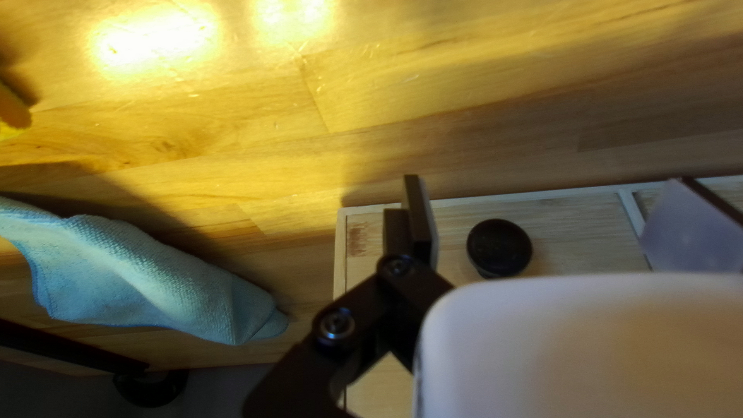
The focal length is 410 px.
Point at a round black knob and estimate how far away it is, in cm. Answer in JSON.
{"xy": [499, 246], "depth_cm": 19.5}
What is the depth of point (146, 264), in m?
0.248
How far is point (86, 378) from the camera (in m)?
0.686
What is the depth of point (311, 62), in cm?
16.3
